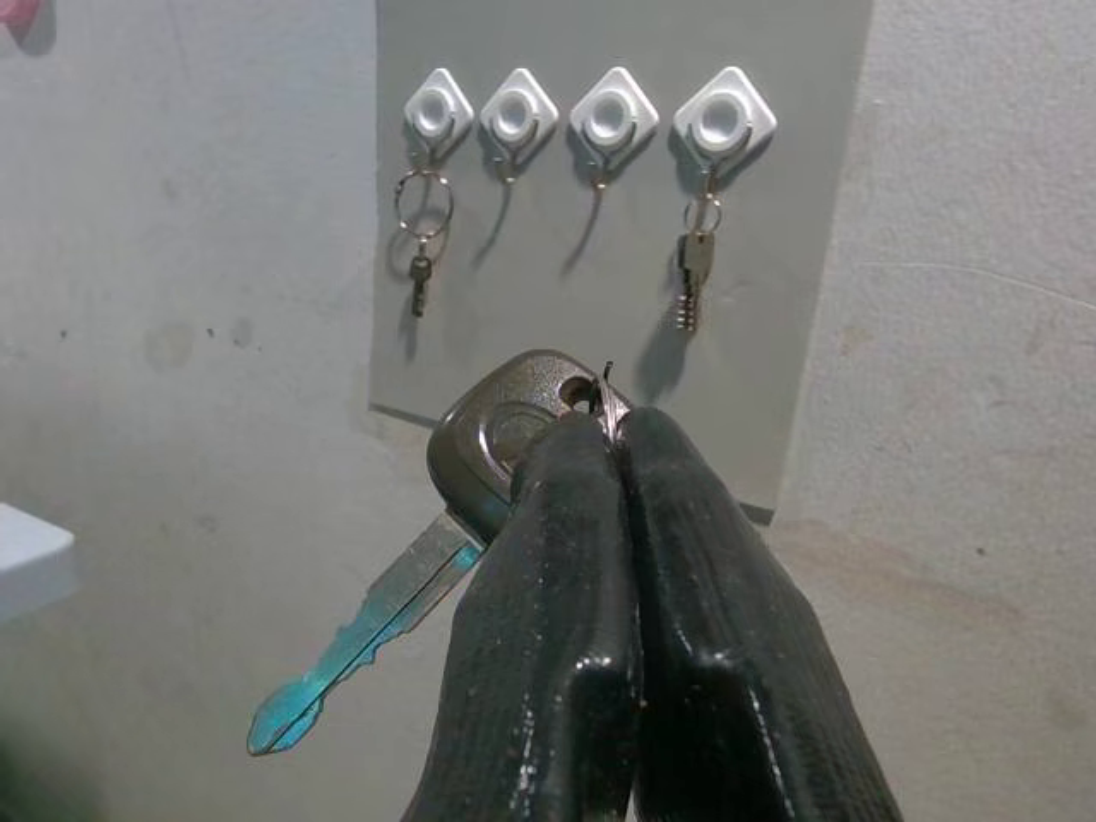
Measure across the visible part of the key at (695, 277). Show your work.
Real size ≈ 5.0 cm
Endpoints: (695, 230), (695, 327)
Size in the image = 327 - 230 = 97 px
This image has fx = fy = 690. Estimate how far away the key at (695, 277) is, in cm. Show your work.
Depth = focal length · real size / size in the image = 690 · 5.0 / 97 = 35.6 cm
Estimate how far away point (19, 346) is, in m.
0.727
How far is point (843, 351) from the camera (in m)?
0.339
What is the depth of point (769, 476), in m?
0.366
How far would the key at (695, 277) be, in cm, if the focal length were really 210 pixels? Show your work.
Depth = focal length · real size / size in the image = 210 · 5.0 / 97 = 10.8 cm
